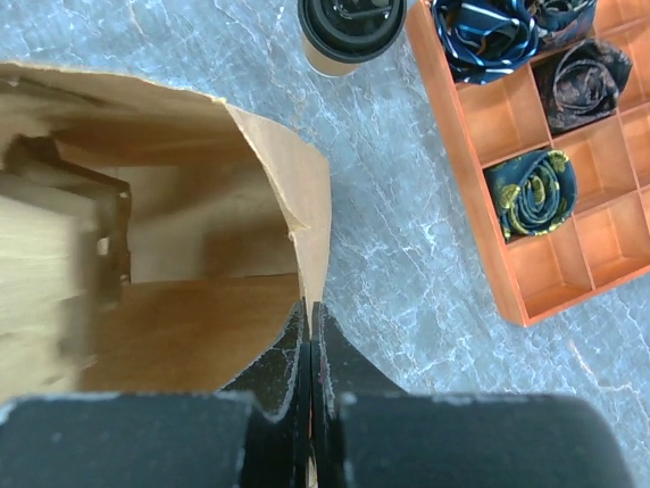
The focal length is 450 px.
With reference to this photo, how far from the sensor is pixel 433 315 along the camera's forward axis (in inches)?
19.57

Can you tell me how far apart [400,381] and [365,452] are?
490 mm

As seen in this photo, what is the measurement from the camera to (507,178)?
44.9 centimetres

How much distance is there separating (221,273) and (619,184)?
1.466 feet

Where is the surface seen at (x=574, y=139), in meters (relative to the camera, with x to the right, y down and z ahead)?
(0.281, -0.118, 0.503)

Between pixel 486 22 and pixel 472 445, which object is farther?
pixel 486 22

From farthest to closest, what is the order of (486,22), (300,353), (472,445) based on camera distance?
(486,22) → (300,353) → (472,445)

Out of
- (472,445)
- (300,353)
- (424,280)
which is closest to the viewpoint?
(472,445)

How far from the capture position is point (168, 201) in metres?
0.398

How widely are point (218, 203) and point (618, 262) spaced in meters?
0.462

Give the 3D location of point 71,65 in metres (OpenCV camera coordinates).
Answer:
(-0.239, -0.168, 0.412)

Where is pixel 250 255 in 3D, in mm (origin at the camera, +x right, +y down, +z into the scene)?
(-69, 11, 413)

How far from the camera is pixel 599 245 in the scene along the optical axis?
1.721ft

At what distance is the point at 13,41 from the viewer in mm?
403

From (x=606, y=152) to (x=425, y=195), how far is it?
212 mm

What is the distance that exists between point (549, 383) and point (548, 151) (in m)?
0.280

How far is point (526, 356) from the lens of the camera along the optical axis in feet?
1.712

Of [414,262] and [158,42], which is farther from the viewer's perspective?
[414,262]

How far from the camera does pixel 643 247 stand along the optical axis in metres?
0.499

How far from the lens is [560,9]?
16.85 inches

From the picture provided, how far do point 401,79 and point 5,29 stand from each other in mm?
382

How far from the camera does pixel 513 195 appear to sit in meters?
0.439

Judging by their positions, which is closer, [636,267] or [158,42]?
[158,42]
